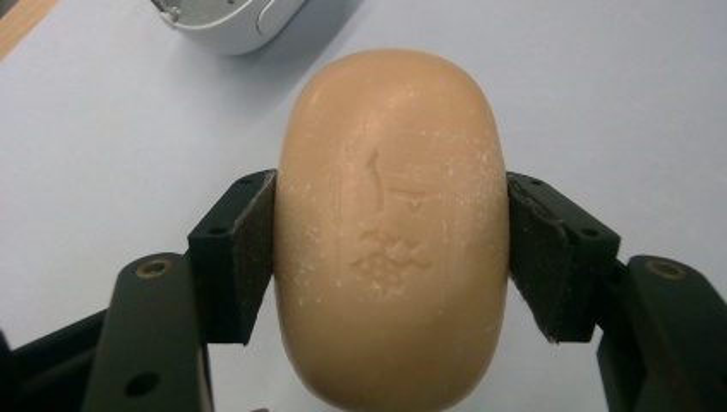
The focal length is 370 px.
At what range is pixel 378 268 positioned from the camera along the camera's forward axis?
0.267 feet

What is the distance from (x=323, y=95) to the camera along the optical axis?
0.308 ft

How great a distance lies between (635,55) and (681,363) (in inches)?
8.60

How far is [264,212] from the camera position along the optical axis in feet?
0.300

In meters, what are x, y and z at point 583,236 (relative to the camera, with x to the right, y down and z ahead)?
(0.043, 0.006, 0.072)

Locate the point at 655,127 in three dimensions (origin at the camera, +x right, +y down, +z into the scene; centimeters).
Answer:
(15.7, -4.2, 19.9)

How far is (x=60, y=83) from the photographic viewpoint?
0.837 ft

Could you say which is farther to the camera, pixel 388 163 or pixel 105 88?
pixel 105 88

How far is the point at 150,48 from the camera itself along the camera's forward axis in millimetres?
252

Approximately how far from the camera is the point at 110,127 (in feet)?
0.795

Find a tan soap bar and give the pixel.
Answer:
(390, 232)

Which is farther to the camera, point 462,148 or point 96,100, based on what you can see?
point 96,100

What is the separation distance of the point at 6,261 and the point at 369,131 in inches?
10.63

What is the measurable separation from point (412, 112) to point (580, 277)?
1.99 inches

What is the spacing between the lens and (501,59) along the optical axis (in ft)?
0.712

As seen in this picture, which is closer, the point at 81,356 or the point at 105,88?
the point at 81,356

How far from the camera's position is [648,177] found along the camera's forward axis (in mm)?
194

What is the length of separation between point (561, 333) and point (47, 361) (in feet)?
0.322
